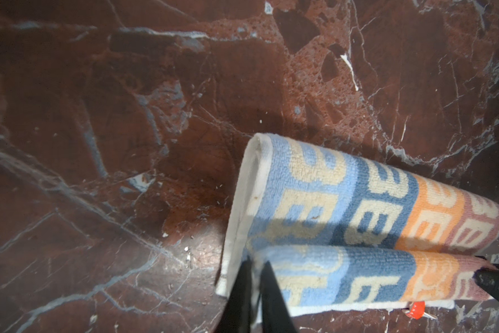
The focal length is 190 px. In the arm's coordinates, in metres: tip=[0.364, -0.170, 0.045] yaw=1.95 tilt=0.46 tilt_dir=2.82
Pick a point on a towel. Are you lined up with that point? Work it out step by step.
Towel: pixel (315, 196)
Spot straight below the gripper: (254, 273)
Offset right in the picture: about 0.040 m
Offset up in the picture: about 0.030 m
Picture right, in the arm's axes = (cos(yaw), sin(yaw)) = (cos(1.95), sin(1.95)) = (-0.370, 0.929)
Picture up, in the arm's axes = (-sin(yaw), cos(yaw)) = (-0.929, -0.370)
Move = offset right * picture right + offset up * picture up = 0.040 * (-0.370, 0.929) + 0.030 * (-0.929, -0.370) = (-0.043, 0.026) m
Target = tip + move = (0.364, -0.170) + (-0.043, 0.026) = (0.321, -0.144) m
Distance to move = sqrt((-0.043)^2 + 0.026^2) = 0.050 m
Lined up (within 0.02 m)? 0.050 >= 0.02, so no
